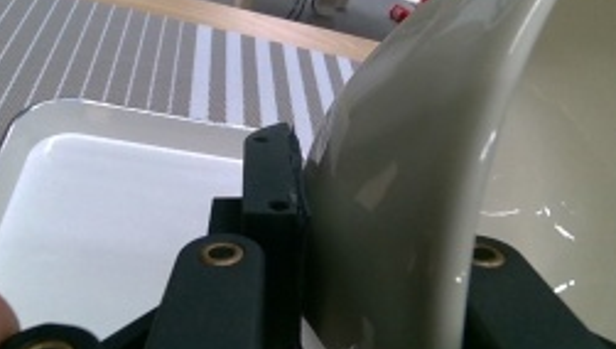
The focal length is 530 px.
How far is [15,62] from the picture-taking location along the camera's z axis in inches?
11.68

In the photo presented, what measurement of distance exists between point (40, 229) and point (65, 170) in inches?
1.46

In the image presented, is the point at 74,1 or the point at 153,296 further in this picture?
the point at 74,1

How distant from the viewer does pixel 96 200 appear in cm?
24.7

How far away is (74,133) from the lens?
0.27m

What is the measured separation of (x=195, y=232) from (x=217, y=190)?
31 millimetres

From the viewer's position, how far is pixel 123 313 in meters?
0.21

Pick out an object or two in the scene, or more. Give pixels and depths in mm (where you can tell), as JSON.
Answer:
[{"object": "bowl", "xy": [546, 165]}, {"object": "tray", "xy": [106, 215], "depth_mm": 243}]

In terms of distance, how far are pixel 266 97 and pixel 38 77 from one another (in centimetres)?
14.2

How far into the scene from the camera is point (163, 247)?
0.24m

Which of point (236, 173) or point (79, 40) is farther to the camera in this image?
point (79, 40)

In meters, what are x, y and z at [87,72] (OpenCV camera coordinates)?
(-0.135, -0.062, 0.312)

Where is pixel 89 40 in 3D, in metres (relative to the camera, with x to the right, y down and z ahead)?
(-0.145, -0.088, 0.336)

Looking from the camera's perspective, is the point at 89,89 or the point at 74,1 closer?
the point at 89,89

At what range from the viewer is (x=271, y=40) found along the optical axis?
0.41 m

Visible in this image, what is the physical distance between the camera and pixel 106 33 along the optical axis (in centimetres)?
34.9

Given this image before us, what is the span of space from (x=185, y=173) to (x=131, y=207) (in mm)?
38

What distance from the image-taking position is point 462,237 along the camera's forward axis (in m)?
0.06
